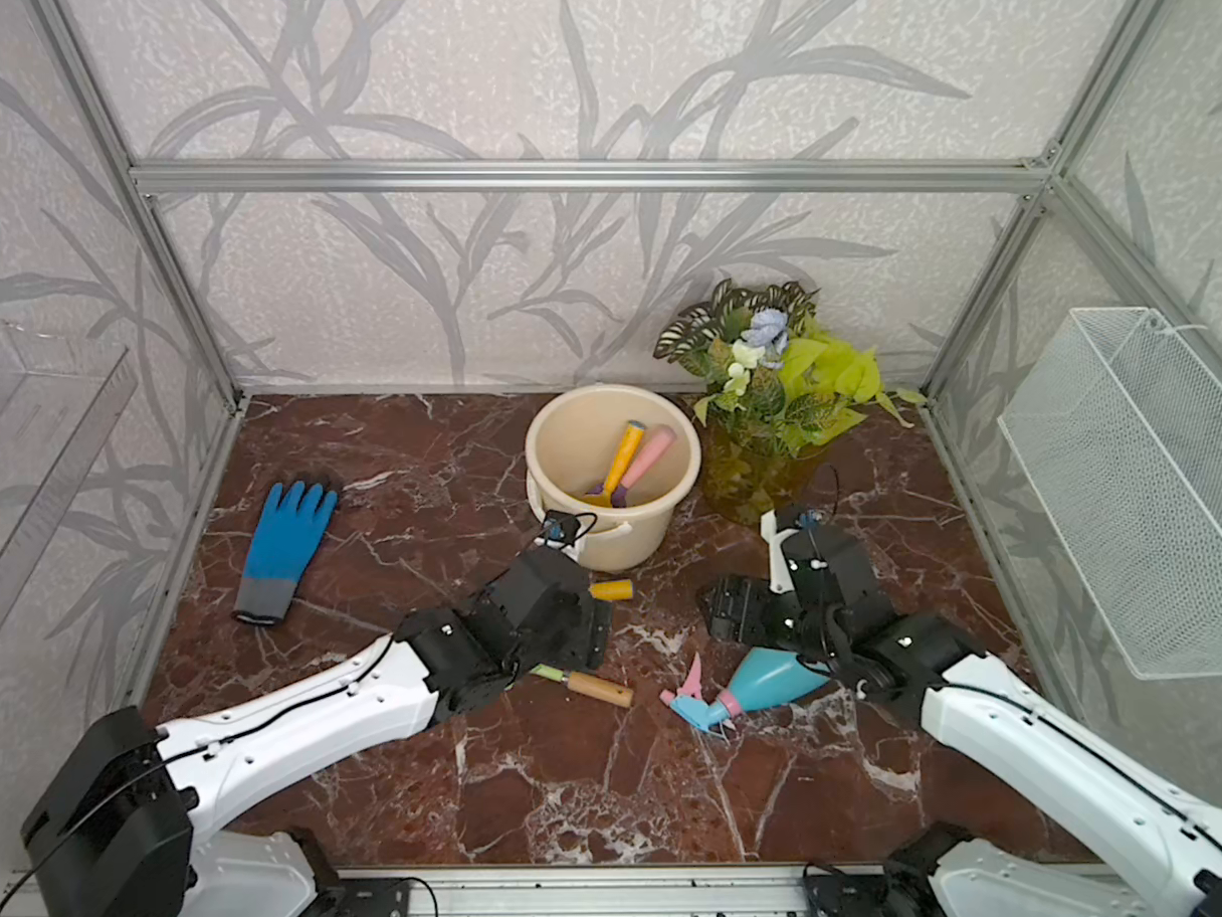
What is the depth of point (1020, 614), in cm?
102.3
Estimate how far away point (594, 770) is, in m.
0.848
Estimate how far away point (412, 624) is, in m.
0.577
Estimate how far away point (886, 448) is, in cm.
116.0
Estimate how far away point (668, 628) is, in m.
0.960
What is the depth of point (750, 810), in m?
0.821
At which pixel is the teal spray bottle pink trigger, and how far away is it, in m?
(768, 676), 0.856 m
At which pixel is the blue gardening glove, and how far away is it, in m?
(287, 531), 1.045 m
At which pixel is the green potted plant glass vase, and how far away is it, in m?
(778, 387), 0.938 m
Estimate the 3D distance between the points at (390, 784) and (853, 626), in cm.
53.8
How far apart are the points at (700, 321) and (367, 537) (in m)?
0.550
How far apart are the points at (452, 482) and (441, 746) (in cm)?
39.3
